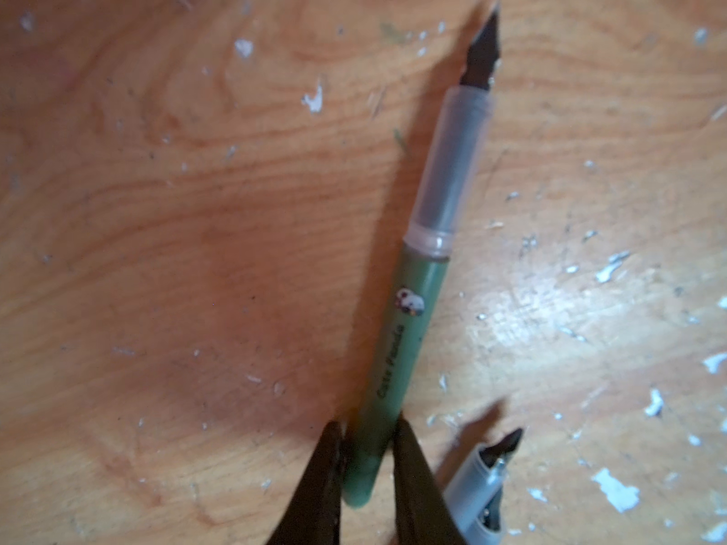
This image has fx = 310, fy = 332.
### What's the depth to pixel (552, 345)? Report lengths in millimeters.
85

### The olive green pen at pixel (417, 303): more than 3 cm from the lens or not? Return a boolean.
True

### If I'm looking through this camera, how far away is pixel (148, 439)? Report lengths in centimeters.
10.5

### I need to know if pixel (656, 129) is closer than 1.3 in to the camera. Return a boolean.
False

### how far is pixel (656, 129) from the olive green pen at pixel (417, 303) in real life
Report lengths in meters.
0.063

